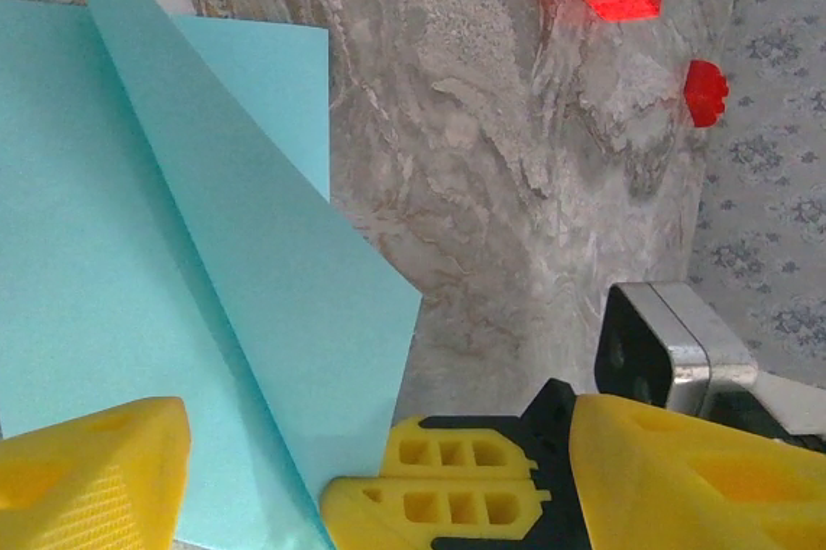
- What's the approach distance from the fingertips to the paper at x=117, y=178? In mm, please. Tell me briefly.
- Roughly 51 millimetres ahead of the tips.
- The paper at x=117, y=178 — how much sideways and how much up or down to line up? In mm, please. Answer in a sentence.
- Jog 60 millimetres to the left and 23 millimetres up.
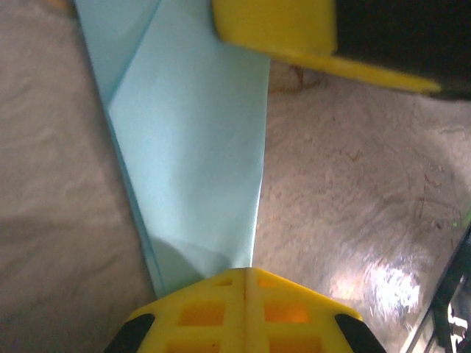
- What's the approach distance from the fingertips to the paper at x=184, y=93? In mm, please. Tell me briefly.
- Roughly 9 millimetres ahead of the tips.
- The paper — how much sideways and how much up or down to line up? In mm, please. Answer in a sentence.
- Jog 16 millimetres to the left and 59 millimetres up.
